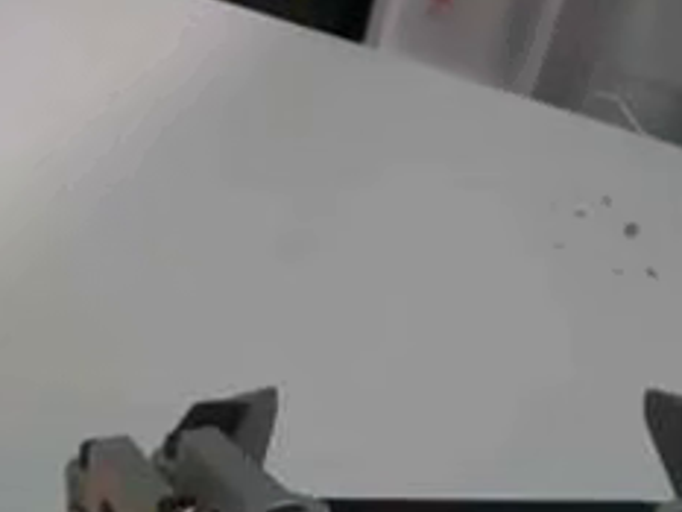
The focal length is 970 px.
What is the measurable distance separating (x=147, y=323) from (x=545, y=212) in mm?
241

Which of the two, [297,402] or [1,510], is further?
[297,402]

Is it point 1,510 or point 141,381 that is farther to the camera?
point 141,381

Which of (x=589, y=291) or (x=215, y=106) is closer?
(x=589, y=291)

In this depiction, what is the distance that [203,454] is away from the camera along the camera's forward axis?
0.170 metres

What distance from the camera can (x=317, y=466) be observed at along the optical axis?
331 millimetres

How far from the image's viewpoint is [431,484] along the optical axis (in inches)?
13.19

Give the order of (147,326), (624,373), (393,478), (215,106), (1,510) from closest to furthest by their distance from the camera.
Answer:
(1,510) < (393,478) < (147,326) < (624,373) < (215,106)

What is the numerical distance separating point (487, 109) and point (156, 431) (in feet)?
1.196

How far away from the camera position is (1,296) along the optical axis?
1.208 ft

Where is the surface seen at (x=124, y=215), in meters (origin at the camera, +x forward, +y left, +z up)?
(0.430, 0.093, 0.018)

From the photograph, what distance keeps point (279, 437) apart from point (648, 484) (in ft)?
0.453

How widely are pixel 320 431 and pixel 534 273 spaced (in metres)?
0.166

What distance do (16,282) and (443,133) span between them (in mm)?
283

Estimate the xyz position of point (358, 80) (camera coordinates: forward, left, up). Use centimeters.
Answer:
(61.0, -1.2, 11.1)

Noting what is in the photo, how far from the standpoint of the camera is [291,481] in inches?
12.73

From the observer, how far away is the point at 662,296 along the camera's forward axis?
474 mm

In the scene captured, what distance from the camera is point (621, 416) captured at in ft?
1.275

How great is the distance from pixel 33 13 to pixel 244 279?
278mm

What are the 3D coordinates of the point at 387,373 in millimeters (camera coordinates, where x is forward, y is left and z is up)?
(380, -19, -45)

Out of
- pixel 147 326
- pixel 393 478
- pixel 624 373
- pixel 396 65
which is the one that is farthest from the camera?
pixel 396 65

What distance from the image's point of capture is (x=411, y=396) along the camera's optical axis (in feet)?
1.217

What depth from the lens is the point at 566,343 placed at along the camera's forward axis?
1.382 feet
